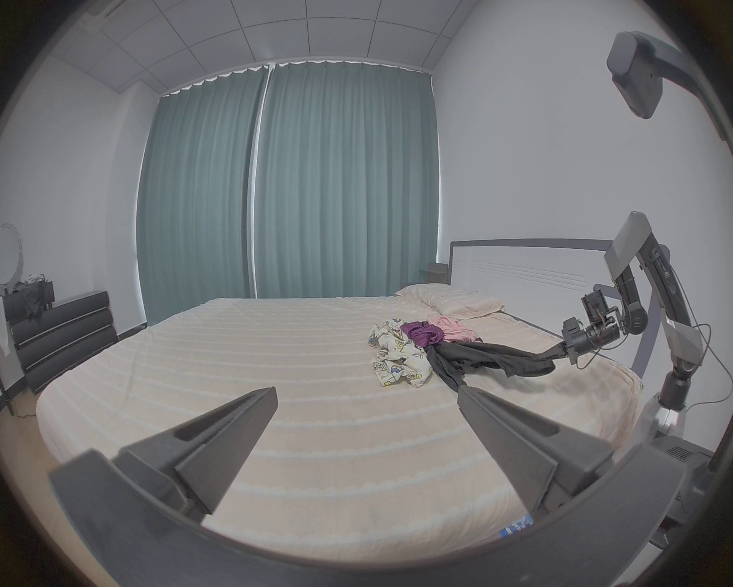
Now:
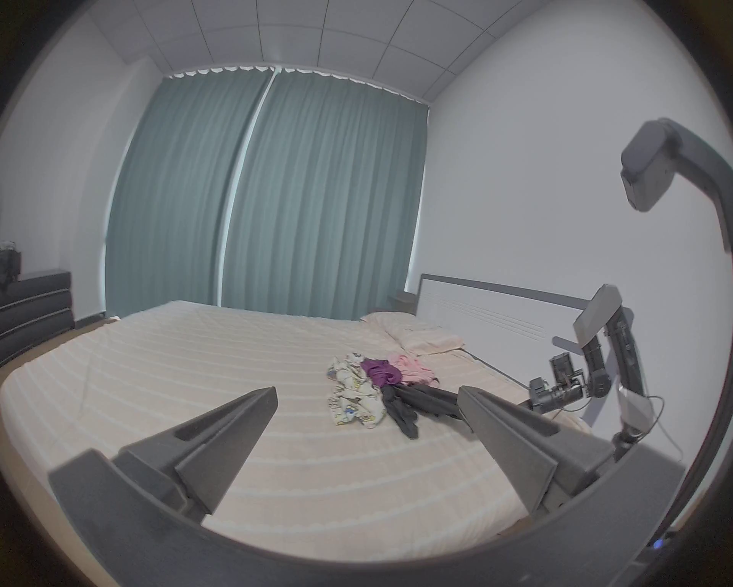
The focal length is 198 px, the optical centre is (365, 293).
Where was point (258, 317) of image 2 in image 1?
[295, 302]
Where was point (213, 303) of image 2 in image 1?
[250, 296]
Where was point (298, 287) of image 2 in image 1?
[330, 271]
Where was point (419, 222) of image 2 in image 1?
[441, 190]
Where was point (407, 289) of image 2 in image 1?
[438, 260]
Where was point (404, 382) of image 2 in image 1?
[448, 340]
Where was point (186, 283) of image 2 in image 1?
[221, 283]
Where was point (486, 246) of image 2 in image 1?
[513, 202]
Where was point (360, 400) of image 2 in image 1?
[405, 360]
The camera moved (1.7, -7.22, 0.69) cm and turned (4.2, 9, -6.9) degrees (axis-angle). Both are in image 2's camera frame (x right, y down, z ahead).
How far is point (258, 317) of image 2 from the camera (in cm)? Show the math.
Match in image 1: (295, 302)
Lens distortion: too large to triangulate
Estimated depth ≈ 123.6 cm
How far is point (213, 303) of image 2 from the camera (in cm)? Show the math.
Match in image 1: (250, 296)
Lens distortion: too large to triangulate
Estimated depth ≈ 152.5 cm
